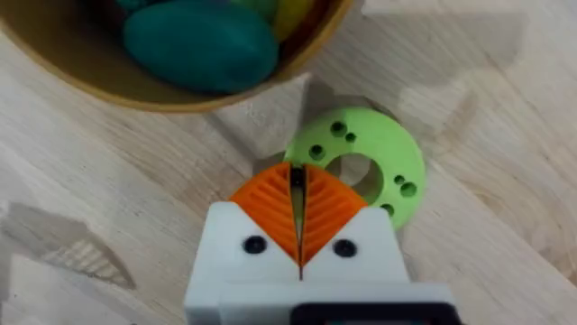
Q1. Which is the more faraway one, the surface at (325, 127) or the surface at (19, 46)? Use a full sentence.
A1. Of the surface at (325, 127) and the surface at (19, 46), the more distant from the viewpoint is the surface at (325, 127).

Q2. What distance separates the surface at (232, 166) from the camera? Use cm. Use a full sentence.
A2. The surface at (232, 166) lies at roughly 22.3 centimetres from the camera.

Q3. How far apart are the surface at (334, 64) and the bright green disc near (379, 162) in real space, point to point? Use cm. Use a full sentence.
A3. The actual distance between the surface at (334, 64) and the bright green disc near (379, 162) is close to 6.6 centimetres.

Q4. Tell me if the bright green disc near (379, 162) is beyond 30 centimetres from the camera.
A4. no

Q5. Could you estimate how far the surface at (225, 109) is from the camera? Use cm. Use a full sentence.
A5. Along the camera's viewing axis, the surface at (225, 109) is 21.1 centimetres out.

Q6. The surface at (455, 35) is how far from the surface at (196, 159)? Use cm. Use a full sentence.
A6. The real-world distance between the surface at (196, 159) and the surface at (455, 35) is approximately 17.8 centimetres.

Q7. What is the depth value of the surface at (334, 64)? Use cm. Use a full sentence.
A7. The distance from the camera to the surface at (334, 64) is 20.1 centimetres.

